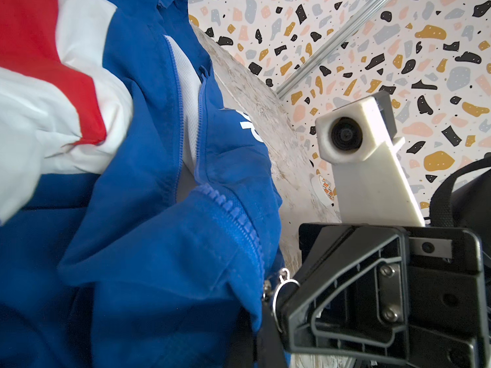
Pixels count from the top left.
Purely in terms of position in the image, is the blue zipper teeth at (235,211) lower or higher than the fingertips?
higher
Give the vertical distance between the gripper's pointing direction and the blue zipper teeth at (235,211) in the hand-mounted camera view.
up: 4.0 cm
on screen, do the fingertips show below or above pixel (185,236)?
below
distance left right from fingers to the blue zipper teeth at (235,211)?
left: 0.6 cm
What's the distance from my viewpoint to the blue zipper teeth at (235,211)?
9.3 cm
